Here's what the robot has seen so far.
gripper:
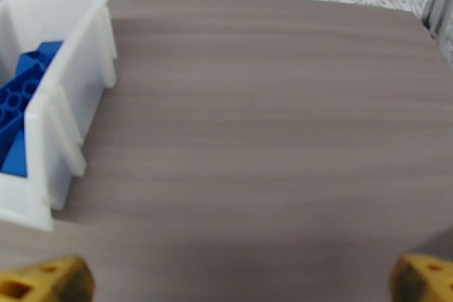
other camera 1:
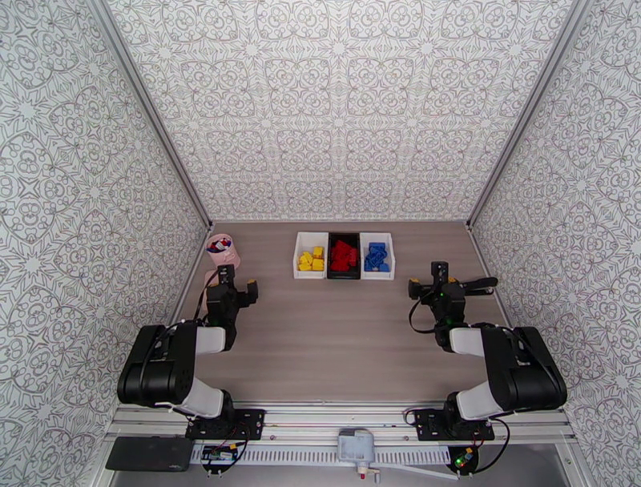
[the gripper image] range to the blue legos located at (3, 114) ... 20.3 centimetres
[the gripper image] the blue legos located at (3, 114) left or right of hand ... left
